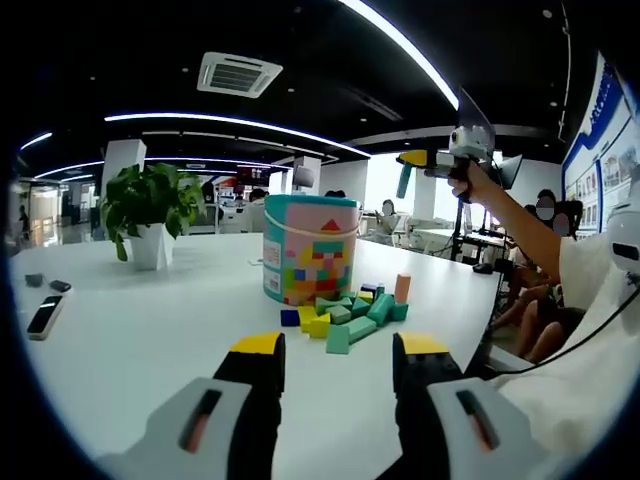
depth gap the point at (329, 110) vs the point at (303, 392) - 134.5 inches
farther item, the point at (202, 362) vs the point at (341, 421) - the point at (202, 362)
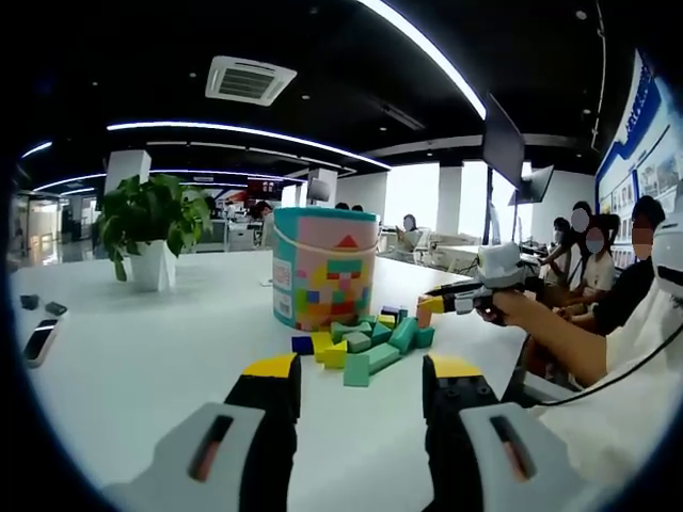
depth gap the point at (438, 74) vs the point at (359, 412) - 69.8 inches
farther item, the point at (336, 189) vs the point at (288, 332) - the point at (336, 189)
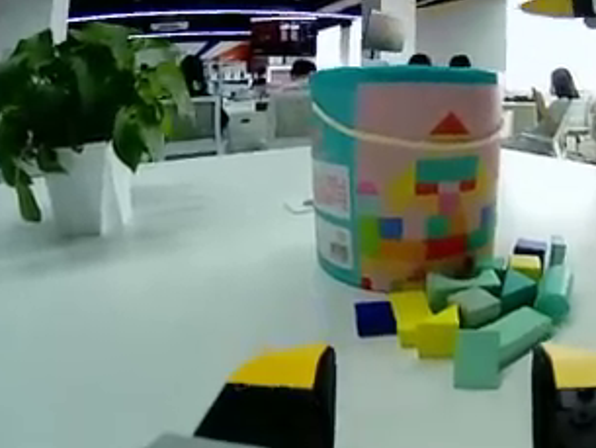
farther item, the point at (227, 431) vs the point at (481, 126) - the point at (481, 126)
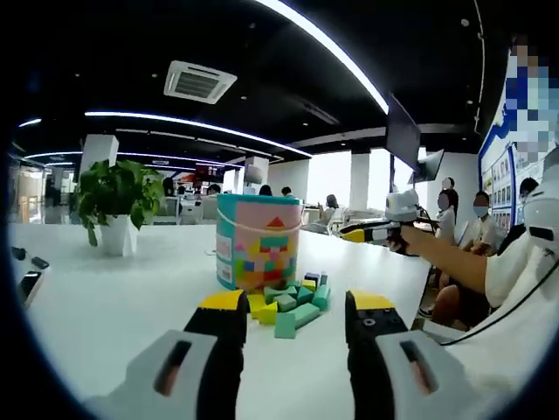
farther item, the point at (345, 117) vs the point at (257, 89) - the point at (345, 117)
